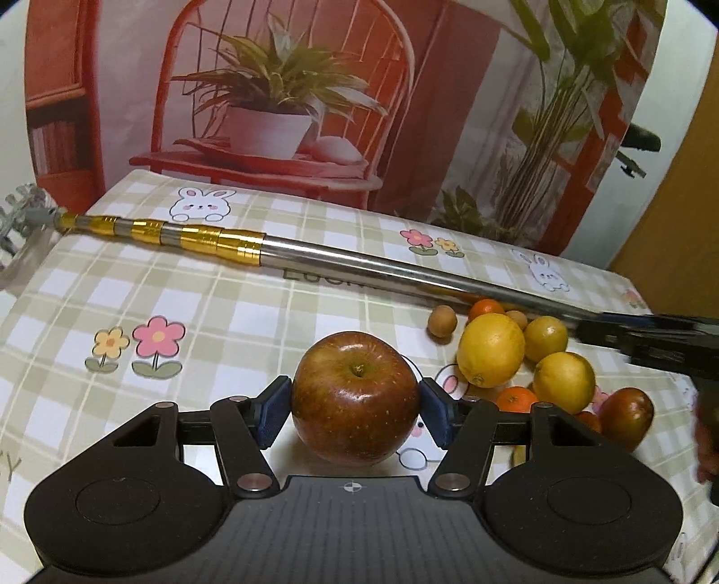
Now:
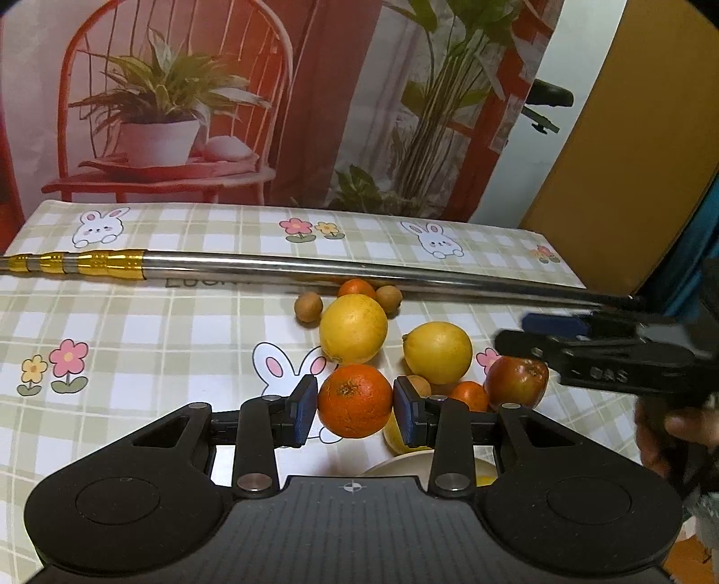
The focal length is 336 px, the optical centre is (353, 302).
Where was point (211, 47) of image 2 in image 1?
[333, 43]
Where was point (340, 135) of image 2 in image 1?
[452, 155]
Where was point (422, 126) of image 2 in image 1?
[528, 155]
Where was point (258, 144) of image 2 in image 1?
[369, 151]
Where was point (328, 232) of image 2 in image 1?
[448, 249]
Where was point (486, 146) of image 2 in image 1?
[583, 184]
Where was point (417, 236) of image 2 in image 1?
[528, 266]
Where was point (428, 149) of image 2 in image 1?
[532, 181]
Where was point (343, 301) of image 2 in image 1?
[487, 320]
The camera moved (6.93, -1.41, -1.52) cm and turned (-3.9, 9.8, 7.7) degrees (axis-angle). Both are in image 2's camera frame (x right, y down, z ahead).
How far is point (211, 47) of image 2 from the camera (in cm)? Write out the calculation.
Same point in image 1: (333, 43)
Lens distortion: too large to triangulate
Depth ≈ 36.8 cm
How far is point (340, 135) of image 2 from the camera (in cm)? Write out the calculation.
Same point in image 1: (452, 155)
Lens distortion: too large to triangulate
Depth ≈ 57.1 cm
